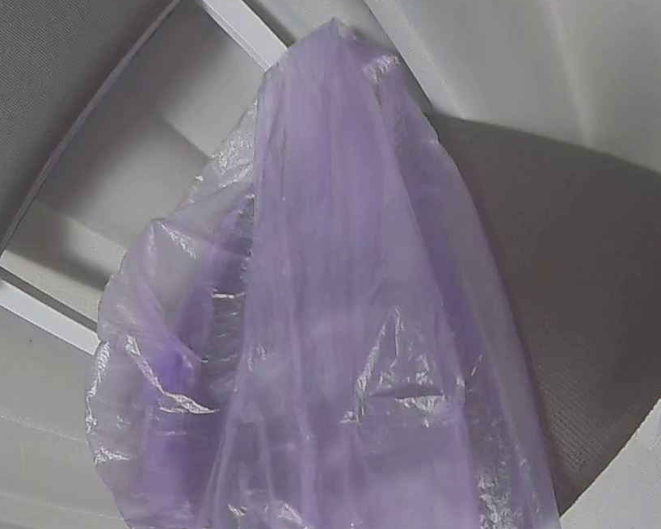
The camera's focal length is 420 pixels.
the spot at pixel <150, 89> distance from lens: 16 in
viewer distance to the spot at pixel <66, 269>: 17 in
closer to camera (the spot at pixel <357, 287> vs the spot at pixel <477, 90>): the spot at pixel <357, 287>
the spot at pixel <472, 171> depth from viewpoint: 10 in
